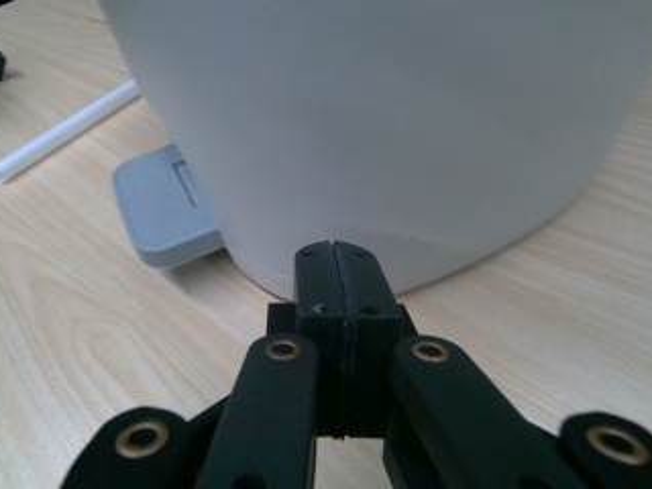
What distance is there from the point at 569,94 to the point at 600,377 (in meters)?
0.09

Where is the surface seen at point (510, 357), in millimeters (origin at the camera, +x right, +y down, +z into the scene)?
(61, 38, 154)

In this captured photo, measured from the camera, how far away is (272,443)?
0.05 m

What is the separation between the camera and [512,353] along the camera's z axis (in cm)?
15.4

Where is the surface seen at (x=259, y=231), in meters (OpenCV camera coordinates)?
(-0.023, -0.005, 0.151)

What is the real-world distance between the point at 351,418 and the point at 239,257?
103mm

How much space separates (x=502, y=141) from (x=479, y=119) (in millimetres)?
14

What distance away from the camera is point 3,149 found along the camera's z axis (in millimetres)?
269

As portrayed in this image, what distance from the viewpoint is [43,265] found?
19.8cm

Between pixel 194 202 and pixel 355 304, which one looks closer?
pixel 355 304

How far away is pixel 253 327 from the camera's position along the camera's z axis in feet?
0.56

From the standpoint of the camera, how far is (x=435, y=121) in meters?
0.13

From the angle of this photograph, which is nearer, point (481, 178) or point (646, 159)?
point (481, 178)

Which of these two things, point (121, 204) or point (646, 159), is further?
point (646, 159)

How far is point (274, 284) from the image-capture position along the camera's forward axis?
0.17 metres

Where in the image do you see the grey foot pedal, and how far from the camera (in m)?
(164, 204), 0.174 m

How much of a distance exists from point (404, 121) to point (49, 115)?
27.7cm

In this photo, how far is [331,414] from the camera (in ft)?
0.25
